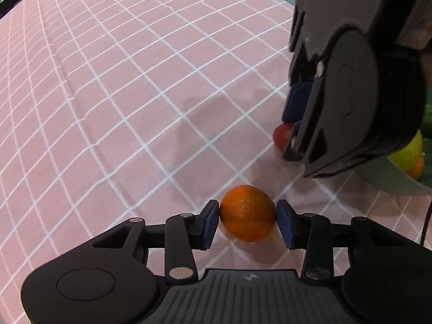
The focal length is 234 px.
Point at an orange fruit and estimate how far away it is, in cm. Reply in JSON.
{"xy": [417, 168], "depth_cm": 18.7}
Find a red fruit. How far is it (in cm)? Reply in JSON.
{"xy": [283, 135], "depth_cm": 19.4}
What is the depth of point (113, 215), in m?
0.17
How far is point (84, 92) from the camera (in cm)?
20.9
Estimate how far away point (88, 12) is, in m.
0.27
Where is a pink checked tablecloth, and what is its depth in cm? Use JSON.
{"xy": [124, 83], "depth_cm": 22.0}
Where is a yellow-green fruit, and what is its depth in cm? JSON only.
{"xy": [408, 152], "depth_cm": 18.2}
